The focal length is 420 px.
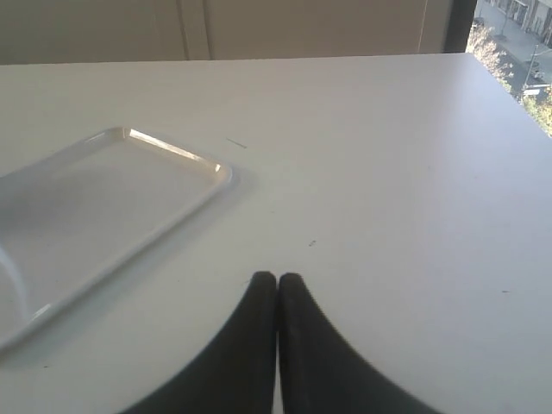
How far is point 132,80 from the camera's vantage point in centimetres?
65.2

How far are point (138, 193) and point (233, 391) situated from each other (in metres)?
0.368

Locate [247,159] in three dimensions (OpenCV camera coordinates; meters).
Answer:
(-0.030, -0.032, 0.445)

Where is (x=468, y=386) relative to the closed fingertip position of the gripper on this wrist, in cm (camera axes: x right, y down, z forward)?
(10.7, 7.6, 11.6)

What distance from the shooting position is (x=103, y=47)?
0.852m

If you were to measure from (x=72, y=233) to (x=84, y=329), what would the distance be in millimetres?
108

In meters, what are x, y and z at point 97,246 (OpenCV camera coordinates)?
(-0.146, 0.045, 0.351)

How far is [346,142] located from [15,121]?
43.1cm

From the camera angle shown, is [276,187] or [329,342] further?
[276,187]

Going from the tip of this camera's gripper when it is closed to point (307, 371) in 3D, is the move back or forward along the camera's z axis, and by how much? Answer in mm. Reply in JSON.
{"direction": "back", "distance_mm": 49}

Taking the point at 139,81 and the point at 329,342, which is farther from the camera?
the point at 139,81

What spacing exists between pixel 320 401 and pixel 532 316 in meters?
0.265

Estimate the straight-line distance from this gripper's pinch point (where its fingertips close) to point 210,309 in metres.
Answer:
0.184

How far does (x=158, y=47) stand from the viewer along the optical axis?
2.794 feet

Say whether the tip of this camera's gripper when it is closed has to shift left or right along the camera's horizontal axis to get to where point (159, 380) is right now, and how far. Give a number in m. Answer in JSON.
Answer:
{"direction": "left", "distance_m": 0.067}

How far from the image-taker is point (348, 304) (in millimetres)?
286

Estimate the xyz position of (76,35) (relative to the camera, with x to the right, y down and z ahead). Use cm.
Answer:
(-38.8, -30.2, 83.7)

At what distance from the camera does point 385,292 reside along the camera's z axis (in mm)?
293

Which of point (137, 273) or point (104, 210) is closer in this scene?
point (137, 273)

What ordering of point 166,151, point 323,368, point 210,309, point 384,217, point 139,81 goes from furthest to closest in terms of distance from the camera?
point 139,81
point 166,151
point 384,217
point 210,309
point 323,368

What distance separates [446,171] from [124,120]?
385mm

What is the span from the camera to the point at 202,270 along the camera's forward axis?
321mm

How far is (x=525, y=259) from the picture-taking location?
1.010ft

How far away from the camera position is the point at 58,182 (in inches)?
17.09

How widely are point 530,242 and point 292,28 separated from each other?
62.9 cm

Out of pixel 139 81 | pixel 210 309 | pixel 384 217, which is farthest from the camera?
pixel 139 81

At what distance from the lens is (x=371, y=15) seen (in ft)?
2.654
